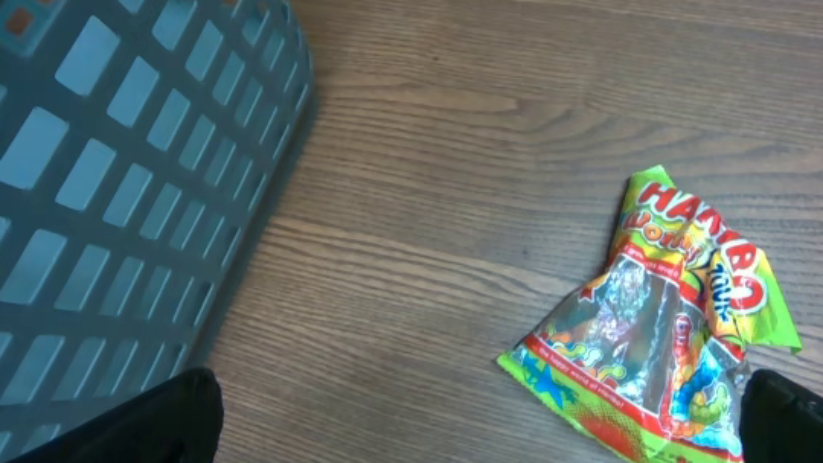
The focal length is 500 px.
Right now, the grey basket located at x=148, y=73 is 191 mm from the gripper tips.
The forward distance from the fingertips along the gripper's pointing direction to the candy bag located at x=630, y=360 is 136 mm.
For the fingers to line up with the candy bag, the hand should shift 84 mm right.
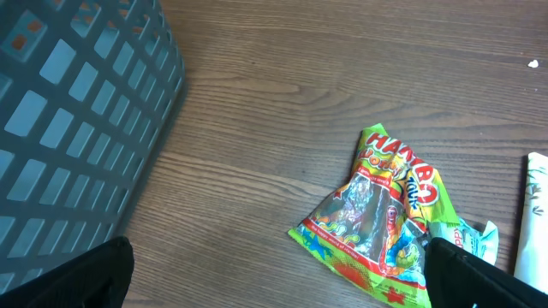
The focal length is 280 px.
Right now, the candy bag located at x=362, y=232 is 195 mm from the gripper tips.
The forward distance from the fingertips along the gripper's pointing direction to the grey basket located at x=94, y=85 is 134 mm.
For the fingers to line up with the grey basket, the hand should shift 133 mm left.
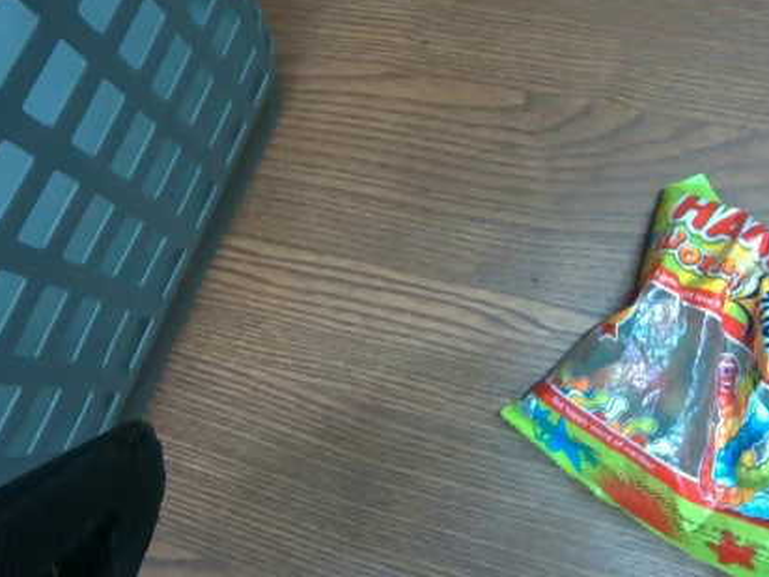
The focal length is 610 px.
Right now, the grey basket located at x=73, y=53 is 191 mm from the gripper tips.
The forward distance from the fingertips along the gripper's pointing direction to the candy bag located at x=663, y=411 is 136 mm.
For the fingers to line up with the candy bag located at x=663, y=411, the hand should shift 84 mm right.
